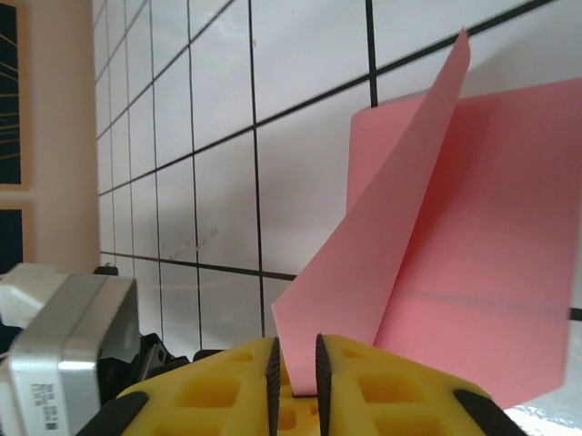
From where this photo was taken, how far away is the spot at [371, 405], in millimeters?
Approximately 58mm.
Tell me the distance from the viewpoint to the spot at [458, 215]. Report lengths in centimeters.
Approximately 13.8cm.
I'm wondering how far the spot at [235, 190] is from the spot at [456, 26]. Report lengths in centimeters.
Close to 17.5cm.
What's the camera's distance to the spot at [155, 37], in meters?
Estimated at 0.393m.
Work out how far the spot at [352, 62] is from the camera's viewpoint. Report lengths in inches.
The camera is 6.9in from the spot at [352, 62].
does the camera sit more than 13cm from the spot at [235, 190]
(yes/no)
yes
